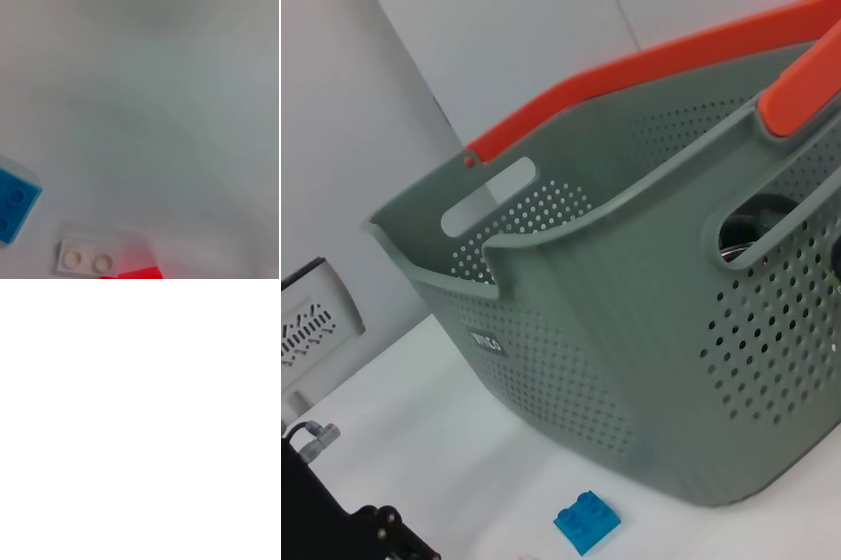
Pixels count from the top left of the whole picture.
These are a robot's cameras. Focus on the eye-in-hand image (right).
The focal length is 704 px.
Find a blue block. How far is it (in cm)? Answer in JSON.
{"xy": [585, 520], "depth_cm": 42.7}
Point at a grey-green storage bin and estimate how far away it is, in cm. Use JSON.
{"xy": [609, 339], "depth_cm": 34.8}
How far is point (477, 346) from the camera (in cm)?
51.6
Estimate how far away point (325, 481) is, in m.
0.66
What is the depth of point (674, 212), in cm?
32.2
